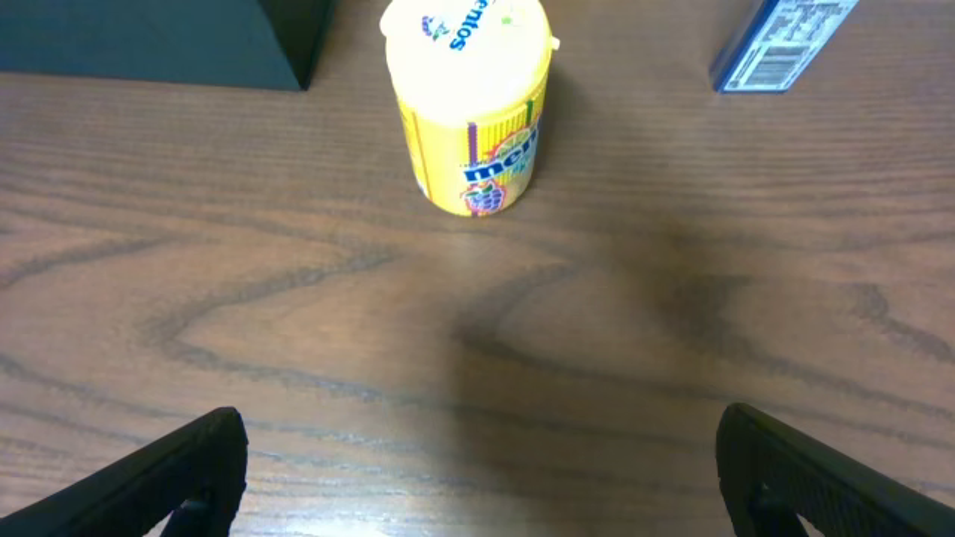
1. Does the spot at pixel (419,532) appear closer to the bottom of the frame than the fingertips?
yes
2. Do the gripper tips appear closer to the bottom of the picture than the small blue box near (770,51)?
yes
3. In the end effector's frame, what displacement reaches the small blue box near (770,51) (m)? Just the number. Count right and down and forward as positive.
[0.139, -0.070, 0.176]
